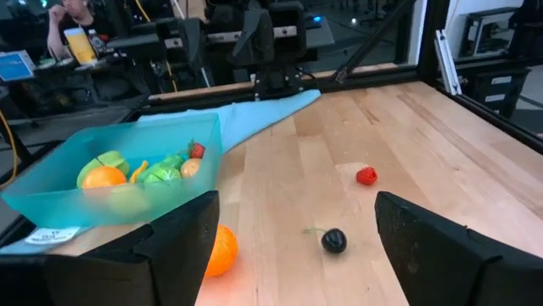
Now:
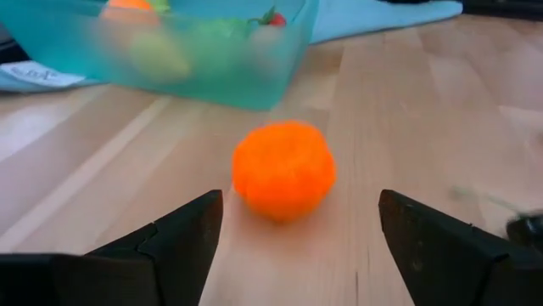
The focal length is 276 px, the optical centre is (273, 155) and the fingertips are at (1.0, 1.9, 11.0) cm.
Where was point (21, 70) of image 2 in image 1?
[37, 237]
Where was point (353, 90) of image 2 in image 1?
[253, 181]
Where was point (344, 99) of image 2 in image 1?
[247, 190]
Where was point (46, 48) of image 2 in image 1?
[49, 217]
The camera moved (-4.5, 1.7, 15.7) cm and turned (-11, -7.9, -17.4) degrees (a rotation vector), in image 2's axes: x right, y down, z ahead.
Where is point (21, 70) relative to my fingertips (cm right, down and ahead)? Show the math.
Match in image 1: (37, 237)
Lens distortion: small
Without the rotation = (37, 237) rotated by (11, 7.9, 17.4) degrees = (94, 117)
Shift in x = 94 − 21 = 73 px
Pixels from centre = 94 − 273 = -179 px
Depth = (focal length × move right − pixels from centre × move ahead) ÷ shift = (276 × (-4.5) − (-179) × 15.7) ÷ 73 = (-1242 − (-2810.3)) ÷ 73 = 1568.3 ÷ 73 = 21.5 cm
Right of the camera ≈ -19.9 cm
Down from the camera ≈ -6.8 cm
From the fingertips = (right, down, depth) − fingertips = (-19.9, -6.8, 21.5) − (1.0, 1.9, 11.0) = (-20.9, -8.7, 10.5) cm
Is that point where the fingertips would close? no
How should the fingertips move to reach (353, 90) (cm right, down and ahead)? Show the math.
Match in image 1: (253, 181)
Lens distortion: small
Without the rotation = (253, 181) rotated by (11, 7.9, 17.4) degrees = (292, 127)
Shift in x = 292 − 353 = -61 px
Pixels from centre = 292 − 273 = 19 px
Depth = (focal length × move right − pixels from centre × move ahead) ÷ shift = (276 × (-4.5) − 19 × 15.7) ÷ (-61) = (-1242 − 298.3) ÷ (-61) = -1540.3 ÷ (-61) = 25.3 cm
Right of the camera = (x − centre x) × depth ÷ focal length = (353 − 273) × 25.3 ÷ 276 = 7.3 cm
Down from the camera = (y − centre y) × depth ÷ focal length = (90 − 155) × 25.3 ÷ 276 = -6.0 cm
From the fingertips = (right, down, depth) − fingertips = (7.3, -6.0, 25.3) − (1.0, 1.9, 11.0) = (6.3, -7.9, 14.3) cm
Is that point where the fingertips would close? no
